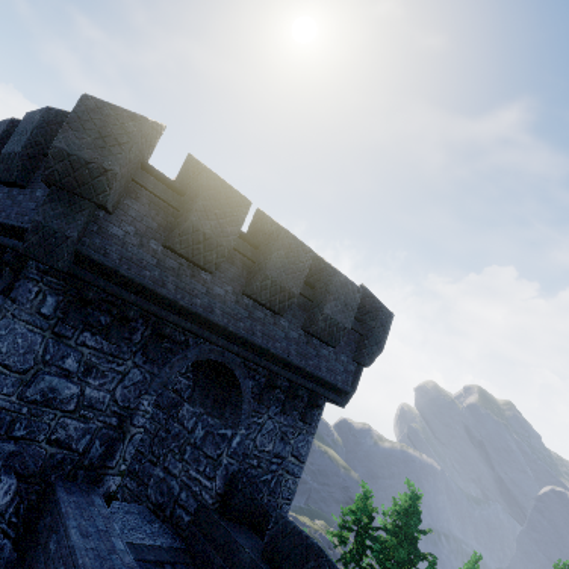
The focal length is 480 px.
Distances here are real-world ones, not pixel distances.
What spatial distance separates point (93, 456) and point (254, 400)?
14.7 feet

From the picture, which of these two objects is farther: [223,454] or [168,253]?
[223,454]

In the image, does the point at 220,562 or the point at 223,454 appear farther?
the point at 223,454

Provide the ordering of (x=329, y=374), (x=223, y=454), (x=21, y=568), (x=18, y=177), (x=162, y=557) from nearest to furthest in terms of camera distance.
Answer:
(x=21, y=568)
(x=18, y=177)
(x=162, y=557)
(x=223, y=454)
(x=329, y=374)

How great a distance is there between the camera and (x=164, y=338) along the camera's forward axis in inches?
413

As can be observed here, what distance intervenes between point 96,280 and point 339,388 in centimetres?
850

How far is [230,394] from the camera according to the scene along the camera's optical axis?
13.0m

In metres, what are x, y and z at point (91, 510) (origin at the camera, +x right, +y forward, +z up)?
(-3.41, 8.81, -3.87)

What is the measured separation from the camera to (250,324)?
1192 centimetres

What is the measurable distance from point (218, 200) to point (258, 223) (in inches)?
92.7

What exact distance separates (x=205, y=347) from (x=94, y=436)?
300 cm

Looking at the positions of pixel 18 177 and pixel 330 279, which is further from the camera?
pixel 330 279

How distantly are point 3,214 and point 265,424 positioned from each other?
8.45m

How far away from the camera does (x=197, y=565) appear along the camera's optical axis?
1178 centimetres

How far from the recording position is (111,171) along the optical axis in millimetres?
8046

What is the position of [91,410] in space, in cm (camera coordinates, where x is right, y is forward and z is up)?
(-386, 970, -246)

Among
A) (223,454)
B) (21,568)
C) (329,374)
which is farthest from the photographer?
(329,374)

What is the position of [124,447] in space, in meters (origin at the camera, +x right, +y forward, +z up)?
(-3.31, 10.20, -3.25)

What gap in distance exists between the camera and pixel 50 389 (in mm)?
8984

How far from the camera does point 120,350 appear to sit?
9938 mm

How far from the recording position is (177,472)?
526 inches

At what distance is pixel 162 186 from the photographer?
373 inches

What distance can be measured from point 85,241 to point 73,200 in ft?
2.54
